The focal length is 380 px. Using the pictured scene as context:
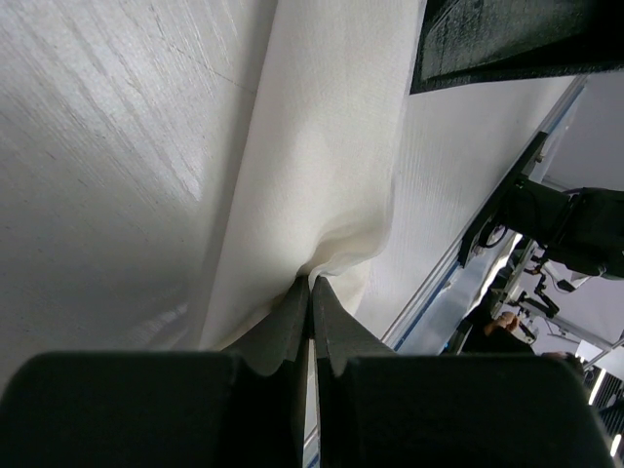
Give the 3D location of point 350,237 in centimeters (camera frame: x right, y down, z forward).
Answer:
(2.1, -0.3, 15.4)

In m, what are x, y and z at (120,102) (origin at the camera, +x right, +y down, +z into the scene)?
(-0.036, -0.030, 0.080)

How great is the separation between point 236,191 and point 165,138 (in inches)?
1.06

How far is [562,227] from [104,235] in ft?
1.54

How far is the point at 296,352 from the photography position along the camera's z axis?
8.5 cm

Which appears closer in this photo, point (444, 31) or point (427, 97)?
point (444, 31)

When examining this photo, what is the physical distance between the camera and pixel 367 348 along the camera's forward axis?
0.08 metres

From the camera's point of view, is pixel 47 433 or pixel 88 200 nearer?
pixel 47 433

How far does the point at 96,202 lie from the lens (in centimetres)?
8.7

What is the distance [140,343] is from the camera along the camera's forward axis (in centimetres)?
12.1

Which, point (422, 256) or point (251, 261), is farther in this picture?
point (422, 256)

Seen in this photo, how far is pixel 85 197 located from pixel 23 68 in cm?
2.7

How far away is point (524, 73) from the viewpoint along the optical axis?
0.10 m

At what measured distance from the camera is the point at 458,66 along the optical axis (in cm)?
11.2

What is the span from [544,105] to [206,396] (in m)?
0.53

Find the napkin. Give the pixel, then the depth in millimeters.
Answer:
[322, 146], 120 millimeters

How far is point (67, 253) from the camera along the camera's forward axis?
0.09 m

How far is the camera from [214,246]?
123 millimetres
